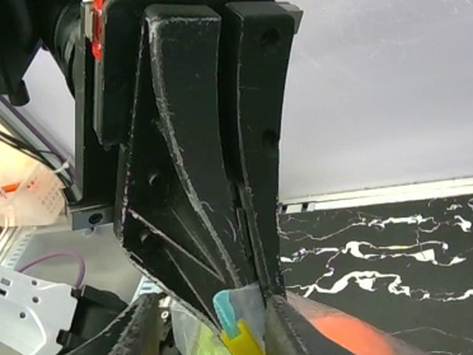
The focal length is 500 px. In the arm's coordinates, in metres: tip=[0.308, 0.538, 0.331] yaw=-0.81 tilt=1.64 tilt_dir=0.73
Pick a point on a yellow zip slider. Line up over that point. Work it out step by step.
Yellow zip slider: pixel (242, 346)
Where the gripper would land: (242, 340)
Gap right in the picture ≈ -0.001 m
Gap up in the picture ≈ 0.000 m
Picture right, in the arm's axes = (cos(yaw), sin(yaw)) = (cos(-0.81), sin(-0.81)) = (0.689, -0.724)
Picture up, in the arm's axes = (-sin(yaw), cos(yaw)) = (0.724, 0.689)
Move = gap right × picture right + gap up × picture up = -0.001 × (0.689, -0.724) + 0.000 × (0.724, 0.689) = (-0.001, 0.001) m
New position = tip + move = (0.308, 0.538) + (-0.001, 0.001) = (0.307, 0.539) m
Length of the move = √((-0.001)² + 0.001²) = 0.001 m
Lined up already (within 0.02 m)? 0.001 < 0.02, so yes
